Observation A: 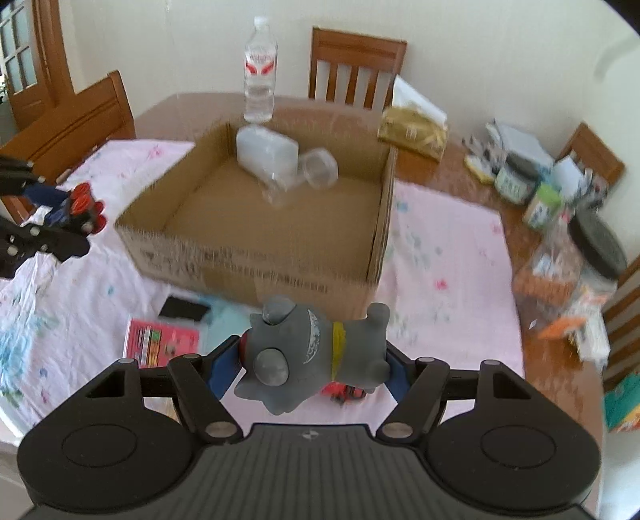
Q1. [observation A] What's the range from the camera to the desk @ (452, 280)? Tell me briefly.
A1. Its depth is about 32.5 cm.

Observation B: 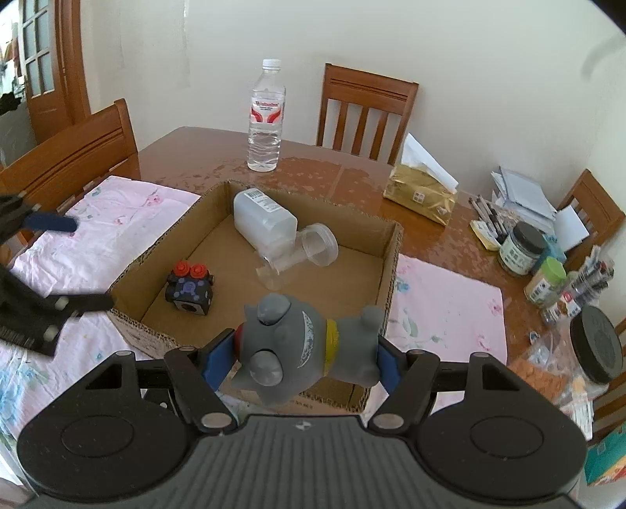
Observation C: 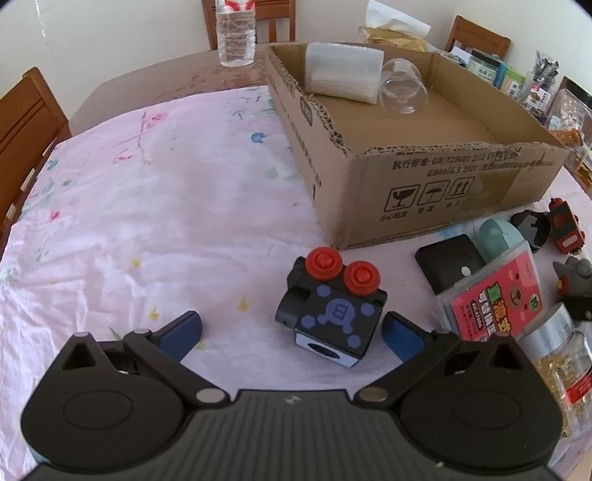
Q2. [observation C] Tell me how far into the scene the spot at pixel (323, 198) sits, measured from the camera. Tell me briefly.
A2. Looks like 16.2 cm.

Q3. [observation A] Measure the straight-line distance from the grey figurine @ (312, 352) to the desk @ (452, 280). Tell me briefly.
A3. Estimated: 27.2 cm.

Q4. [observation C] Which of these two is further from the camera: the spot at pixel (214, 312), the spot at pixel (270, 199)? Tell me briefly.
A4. It would be the spot at pixel (270, 199).

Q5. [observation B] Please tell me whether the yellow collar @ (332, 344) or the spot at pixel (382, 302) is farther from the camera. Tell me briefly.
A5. The spot at pixel (382, 302), it's more distant.

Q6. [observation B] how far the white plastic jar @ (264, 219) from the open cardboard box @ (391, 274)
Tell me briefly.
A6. I get 15.5 cm.

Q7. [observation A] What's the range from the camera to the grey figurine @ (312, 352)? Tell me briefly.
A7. Roughly 11.2 cm.

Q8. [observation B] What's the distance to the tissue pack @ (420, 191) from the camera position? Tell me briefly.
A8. Somewhere near 47.3 cm.

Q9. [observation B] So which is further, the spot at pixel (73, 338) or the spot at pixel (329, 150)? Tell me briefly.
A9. The spot at pixel (329, 150) is further.

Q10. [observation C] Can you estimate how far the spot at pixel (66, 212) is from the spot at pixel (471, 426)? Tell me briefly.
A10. Best guess: 30.5 cm.

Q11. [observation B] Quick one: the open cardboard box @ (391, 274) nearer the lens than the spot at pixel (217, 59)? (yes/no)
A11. Yes

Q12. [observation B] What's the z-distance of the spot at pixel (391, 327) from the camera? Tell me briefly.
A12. Looks like 33.0 cm.

